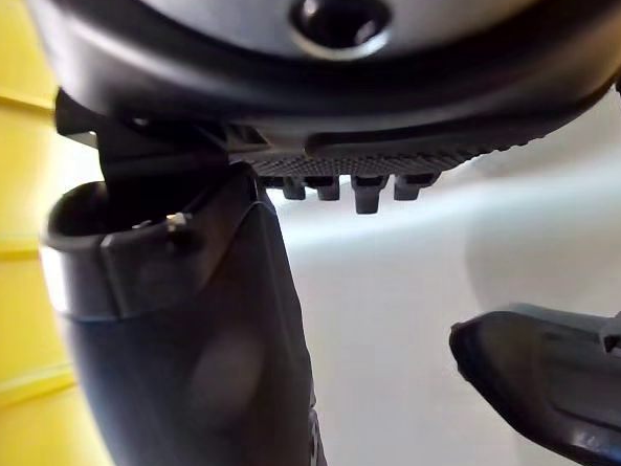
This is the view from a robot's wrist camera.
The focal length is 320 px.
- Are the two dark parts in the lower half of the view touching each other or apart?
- They are apart, with the pale surface visible between them.
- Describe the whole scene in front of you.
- Dark, smooth mechanical parts fill much of the view, with a rounded black and grey body across the top and a row of small black teeth beneath it. A thick black part stands at the lower left and a pointed dark one comes in from the lower right. Behind them are a pale, whitish surface and a bright yellow area with ridges along the left edge.
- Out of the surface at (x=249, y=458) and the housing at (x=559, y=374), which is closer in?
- The surface at (x=249, y=458)
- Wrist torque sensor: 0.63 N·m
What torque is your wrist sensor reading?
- My wrist torque sensor reads 0.63 N·m.
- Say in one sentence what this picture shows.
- It shows a close-up of black mechanical parts, probably belonging to a gripper, in front of a pale surface with a ribbed yellow area on the left.
